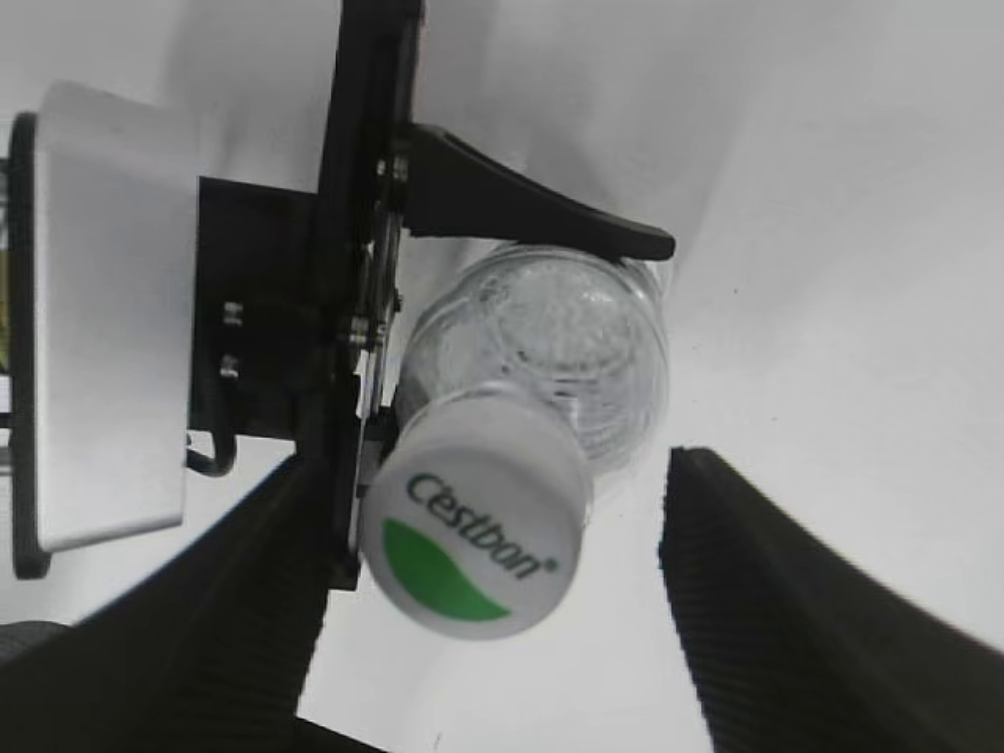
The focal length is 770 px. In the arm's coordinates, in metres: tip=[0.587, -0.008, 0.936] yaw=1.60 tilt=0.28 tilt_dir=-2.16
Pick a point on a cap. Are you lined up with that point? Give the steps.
Cap: at (474, 538)
Going straight down, the gripper lands at: (498, 509)
Gap right in the picture ~ 0.002 m
Gap up in the picture ~ 0.007 m (measured in the arm's xy plane; from this camera angle, the point appears below the landing spot)
Picture right, in the arm's axes = (cos(yaw), sin(yaw)) = (cos(1.60), sin(1.60)) = (-0.029, 1.000)
Picture up, in the arm's axes = (-sin(yaw), cos(yaw)) = (-1.000, -0.029)
Move = gap right * picture right + gap up * picture up = 0.002 * (-0.029, 1.000) + 0.007 * (-1.000, -0.029) = (-0.007, 0.002) m
New position = tip + move = (0.587, -0.008) + (-0.007, 0.002) = (0.580, -0.006) m
Distance to move = sqrt((-0.007)**2 + 0.002**2) = 0.007 m
Lined up (within 0.02 m)? 0.007 < 0.02, so yes
